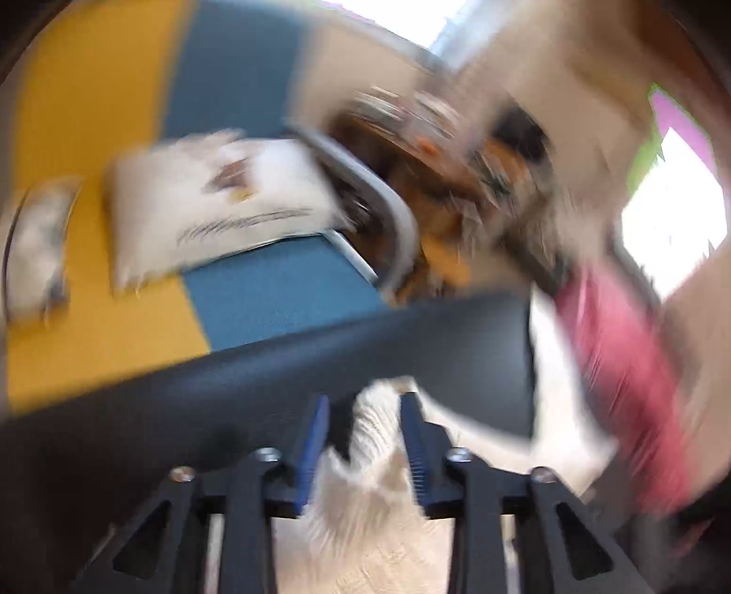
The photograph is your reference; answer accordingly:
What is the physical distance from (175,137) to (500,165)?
74.62 inches

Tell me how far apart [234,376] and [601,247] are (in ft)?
9.438

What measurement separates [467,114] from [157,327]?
5.107 ft

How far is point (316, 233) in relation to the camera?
67.0 cm

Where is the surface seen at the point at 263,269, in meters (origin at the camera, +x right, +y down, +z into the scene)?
(-0.195, -0.055, 0.526)

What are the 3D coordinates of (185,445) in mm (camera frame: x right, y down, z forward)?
(-114, 91, 137)

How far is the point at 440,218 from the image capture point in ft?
3.800

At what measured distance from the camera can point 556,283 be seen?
2.081m

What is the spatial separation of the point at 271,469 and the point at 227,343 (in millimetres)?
375

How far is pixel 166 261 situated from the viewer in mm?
408

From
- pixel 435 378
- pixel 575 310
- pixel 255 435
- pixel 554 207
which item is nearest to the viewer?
pixel 255 435

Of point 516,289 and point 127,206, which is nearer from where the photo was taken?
point 127,206

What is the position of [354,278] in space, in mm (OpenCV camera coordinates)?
(-23, -40, 626)

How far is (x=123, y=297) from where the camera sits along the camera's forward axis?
13.62 inches

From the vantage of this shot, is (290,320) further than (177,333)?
Yes

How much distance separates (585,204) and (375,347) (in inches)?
108.95

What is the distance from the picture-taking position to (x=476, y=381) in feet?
0.967

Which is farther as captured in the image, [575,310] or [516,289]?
[575,310]

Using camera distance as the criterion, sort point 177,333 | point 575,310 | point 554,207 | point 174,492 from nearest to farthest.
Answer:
point 174,492
point 177,333
point 575,310
point 554,207

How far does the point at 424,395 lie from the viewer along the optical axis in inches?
9.78

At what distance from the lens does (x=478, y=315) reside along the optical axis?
39.5 centimetres

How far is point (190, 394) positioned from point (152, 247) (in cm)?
35.7

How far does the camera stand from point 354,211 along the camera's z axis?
69.9 centimetres
